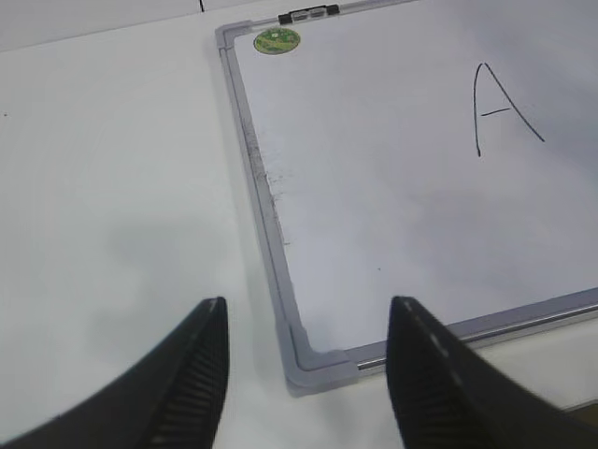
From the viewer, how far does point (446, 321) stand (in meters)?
0.316

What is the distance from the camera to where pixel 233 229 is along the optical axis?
0.384m

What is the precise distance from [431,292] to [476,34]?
0.330m

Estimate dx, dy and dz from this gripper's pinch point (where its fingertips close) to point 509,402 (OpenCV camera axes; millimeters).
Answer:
(30, -5, -47)

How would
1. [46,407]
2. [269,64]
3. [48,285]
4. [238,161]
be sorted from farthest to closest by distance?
[269,64] > [238,161] > [48,285] > [46,407]

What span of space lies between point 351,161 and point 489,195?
118mm

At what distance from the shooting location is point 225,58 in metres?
0.527

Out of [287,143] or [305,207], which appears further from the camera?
[287,143]

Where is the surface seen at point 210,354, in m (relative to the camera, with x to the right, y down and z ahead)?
(-0.019, 0.031, 0.099)

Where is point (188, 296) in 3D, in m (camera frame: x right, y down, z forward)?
(-0.084, 0.067, 0.349)

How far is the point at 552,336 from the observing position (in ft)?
1.017

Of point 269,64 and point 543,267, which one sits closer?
point 543,267

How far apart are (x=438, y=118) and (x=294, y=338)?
252mm

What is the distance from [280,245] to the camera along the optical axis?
1.198ft

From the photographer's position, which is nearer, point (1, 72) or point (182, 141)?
point (182, 141)

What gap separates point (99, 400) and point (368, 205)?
0.322 meters

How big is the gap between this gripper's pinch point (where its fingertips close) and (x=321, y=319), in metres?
0.209

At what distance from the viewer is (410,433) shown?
10.0 cm

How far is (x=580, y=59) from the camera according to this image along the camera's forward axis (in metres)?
0.473

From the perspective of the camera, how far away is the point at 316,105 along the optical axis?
46.5 cm

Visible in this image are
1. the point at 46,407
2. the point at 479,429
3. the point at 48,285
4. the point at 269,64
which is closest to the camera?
the point at 479,429

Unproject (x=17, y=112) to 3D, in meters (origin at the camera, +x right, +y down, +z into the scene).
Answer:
(-0.307, -0.105, 0.506)

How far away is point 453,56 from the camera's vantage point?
1.618 ft

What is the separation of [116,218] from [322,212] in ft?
0.592

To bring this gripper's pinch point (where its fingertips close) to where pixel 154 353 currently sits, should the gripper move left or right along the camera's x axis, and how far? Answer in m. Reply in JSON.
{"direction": "left", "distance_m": 0.030}

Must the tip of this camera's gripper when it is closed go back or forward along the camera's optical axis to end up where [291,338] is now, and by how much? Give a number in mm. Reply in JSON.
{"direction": "forward", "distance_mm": 197}

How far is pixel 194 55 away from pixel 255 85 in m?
0.106
